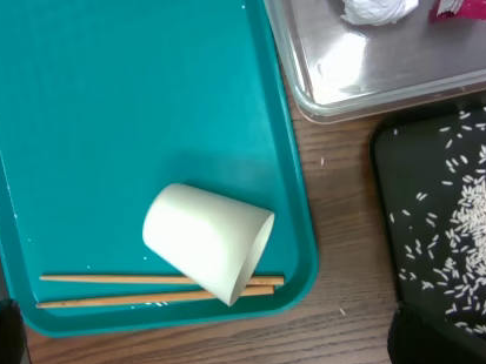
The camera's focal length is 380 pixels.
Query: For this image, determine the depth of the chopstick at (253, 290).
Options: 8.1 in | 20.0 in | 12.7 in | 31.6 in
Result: 12.7 in
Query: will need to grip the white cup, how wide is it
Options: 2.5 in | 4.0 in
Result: 2.5 in
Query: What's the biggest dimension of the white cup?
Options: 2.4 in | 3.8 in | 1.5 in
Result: 3.8 in
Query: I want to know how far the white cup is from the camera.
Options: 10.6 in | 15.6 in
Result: 10.6 in
